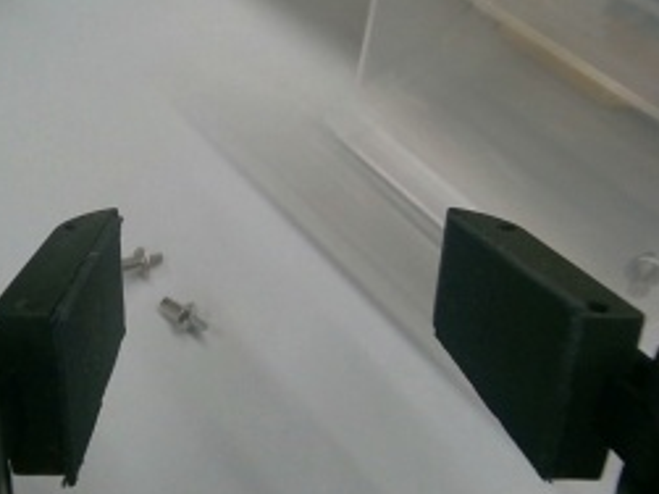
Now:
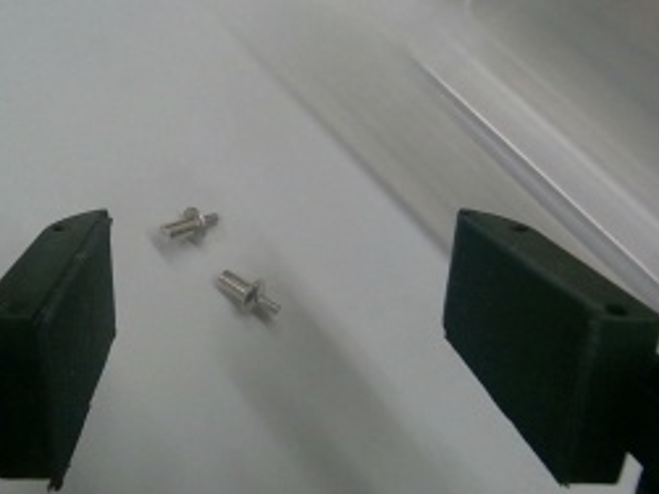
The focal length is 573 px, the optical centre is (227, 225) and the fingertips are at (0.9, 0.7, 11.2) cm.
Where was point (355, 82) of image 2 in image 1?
[280, 149]
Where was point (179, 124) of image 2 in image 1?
[134, 183]
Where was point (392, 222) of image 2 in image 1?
[307, 258]
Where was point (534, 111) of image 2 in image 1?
[427, 168]
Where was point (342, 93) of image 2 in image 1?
[269, 157]
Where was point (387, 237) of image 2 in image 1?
[303, 271]
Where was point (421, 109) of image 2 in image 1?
[334, 168]
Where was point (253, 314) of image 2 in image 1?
[187, 332]
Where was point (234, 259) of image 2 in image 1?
[176, 290]
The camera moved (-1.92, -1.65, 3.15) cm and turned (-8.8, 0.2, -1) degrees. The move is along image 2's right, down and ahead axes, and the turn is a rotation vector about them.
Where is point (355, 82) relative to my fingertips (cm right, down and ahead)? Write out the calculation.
Same point in image 1: (280, 149)
Lens distortion: small
With the camera's turn undone = (280, 149) rotated by (8.8, -0.2, 1) degrees = (282, 58)
Parallax in x = 282 - 355 = -73 px
Pixels from centre = 282 - 227 = 55 px
Depth = (focal length * move right - pixels from centre * move ahead) / parallax = (573 * (-1.92) - 55 * 3.15) / (-73) = (-1100.16 - 173.25) / (-73) = -1273.41 / (-73) = 17.4 cm
Right of the camera = (x - centre x) * depth / focal length = (355 - 227) * 17.4 / 573 = 3.9 cm
Down from the camera = (y - centre y) * depth / focal length = (82 - 225) * 17.4 / 573 = -4.3 cm
From the fingertips = (right, down, depth) - fingertips = (3.9, -4.3, 17.4) - (0.9, 0.7, 11.2) = (3.0, -5.0, 6.2) cm
Is that point where the fingertips would close? no
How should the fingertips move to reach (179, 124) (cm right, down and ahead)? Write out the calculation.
Same point in image 1: (134, 183)
Lens distortion: small
With the camera's turn undone = (134, 183) rotated by (8.8, -0.2, 1) degrees = (131, 91)
Parallax in x = 131 - 179 = -48 px
Pixels from centre = 131 - 227 = -96 px
Depth = (focal length * move right - pixels from centre * move ahead) / parallax = (573 * (-1.92) - (-96) * 3.15) / (-48) = (-1100.16 - (-302.4)) / (-48) = -797.76 / (-48) = 16.6 cm
Right of the camera = (x - centre x) * depth / focal length = (179 - 227) * 16.6 / 573 = -1.4 cm
Down from the camera = (y - centre y) * depth / focal length = (124 - 225) * 16.6 / 573 = -2.9 cm
From the fingertips = (right, down, depth) - fingertips = (-1.4, -2.9, 16.6) - (0.9, 0.7, 11.2) = (-2.3, -3.6, 5.4) cm
Is that point where the fingertips would close? no
